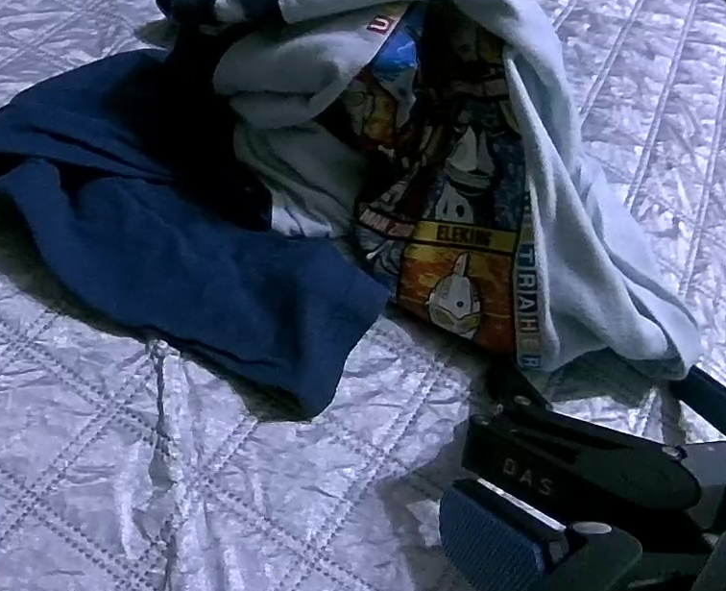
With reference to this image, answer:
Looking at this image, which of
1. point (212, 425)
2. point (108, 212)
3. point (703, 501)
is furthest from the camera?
point (108, 212)

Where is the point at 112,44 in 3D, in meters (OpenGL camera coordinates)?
(-0.148, 0.157, -0.403)

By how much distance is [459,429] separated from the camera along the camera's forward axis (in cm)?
30.8

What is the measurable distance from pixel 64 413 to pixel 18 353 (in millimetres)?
37

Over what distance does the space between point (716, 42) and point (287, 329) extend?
56.6cm

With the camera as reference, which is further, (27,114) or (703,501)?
(27,114)

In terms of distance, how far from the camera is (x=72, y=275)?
28.9 centimetres

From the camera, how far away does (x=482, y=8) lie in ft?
0.90

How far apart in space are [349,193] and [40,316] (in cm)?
15.6

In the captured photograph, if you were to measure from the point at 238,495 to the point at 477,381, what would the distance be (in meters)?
0.12

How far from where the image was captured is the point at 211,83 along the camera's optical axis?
33.8 cm

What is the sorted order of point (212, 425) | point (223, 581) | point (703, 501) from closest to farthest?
point (703, 501) < point (223, 581) < point (212, 425)

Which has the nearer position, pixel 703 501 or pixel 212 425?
pixel 703 501

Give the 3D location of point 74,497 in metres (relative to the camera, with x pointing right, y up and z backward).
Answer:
(-0.108, -0.078, -0.251)

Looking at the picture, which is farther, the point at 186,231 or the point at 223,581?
the point at 186,231

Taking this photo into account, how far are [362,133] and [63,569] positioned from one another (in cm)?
22.5

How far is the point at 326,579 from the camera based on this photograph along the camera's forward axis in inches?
10.15

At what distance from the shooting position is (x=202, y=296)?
30.5cm

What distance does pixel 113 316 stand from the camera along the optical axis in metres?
0.29

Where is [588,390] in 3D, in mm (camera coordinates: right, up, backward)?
(112, -45, -338)

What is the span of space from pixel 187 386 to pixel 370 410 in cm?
7.8

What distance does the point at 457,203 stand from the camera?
0.31 metres

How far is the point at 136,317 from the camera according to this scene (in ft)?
0.95
